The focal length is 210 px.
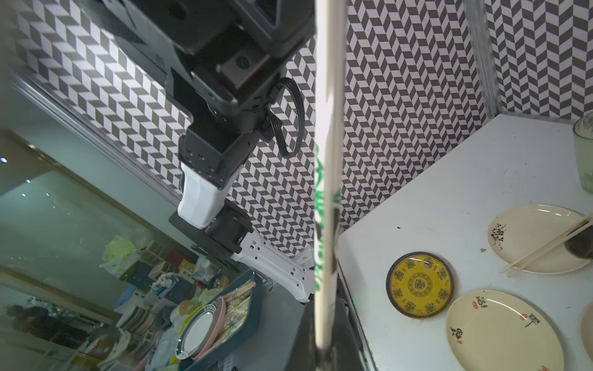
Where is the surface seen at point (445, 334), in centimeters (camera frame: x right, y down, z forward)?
(25.5, 25.4, 40.1)

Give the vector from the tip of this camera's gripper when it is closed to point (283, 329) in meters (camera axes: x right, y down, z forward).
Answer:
(-0.090, 0.328, 0.527)

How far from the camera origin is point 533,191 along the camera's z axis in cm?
47.9

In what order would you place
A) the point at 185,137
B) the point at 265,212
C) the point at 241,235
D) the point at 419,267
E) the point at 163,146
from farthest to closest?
the point at 265,212 > the point at 163,146 > the point at 419,267 > the point at 241,235 > the point at 185,137

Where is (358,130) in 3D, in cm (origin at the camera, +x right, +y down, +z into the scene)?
(14.4, -18.9, 64.7)

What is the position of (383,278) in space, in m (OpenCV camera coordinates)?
(0.186, 0.207, 0.550)

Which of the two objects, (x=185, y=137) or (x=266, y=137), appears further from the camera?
(x=266, y=137)

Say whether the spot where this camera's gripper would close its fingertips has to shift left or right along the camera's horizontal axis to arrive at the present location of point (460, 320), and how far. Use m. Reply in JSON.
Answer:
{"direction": "right", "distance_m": 0.282}

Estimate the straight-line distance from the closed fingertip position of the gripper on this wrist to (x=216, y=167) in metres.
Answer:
0.19

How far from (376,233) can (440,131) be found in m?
0.39

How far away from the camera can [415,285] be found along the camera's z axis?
1.592 feet

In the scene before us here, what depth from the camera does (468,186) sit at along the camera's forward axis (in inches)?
22.96

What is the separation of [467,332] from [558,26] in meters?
0.63

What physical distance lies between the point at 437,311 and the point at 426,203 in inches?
11.70

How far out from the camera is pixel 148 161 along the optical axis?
0.58 metres

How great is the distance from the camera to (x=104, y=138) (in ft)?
1.76

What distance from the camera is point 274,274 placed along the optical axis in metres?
0.45

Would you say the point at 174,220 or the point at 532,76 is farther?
the point at 532,76

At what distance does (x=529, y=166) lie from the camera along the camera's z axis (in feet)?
1.71

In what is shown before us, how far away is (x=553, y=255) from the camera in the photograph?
1.249ft

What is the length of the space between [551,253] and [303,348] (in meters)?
0.56

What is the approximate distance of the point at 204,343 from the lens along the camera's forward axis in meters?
0.68

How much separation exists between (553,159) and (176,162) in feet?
3.22

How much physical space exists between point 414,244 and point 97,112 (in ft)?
2.85

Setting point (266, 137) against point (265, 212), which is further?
point (265, 212)

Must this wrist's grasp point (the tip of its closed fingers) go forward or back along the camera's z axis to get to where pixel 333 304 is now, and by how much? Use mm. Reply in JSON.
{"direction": "back", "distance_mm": 31}

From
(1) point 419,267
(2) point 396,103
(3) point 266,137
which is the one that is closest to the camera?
(3) point 266,137
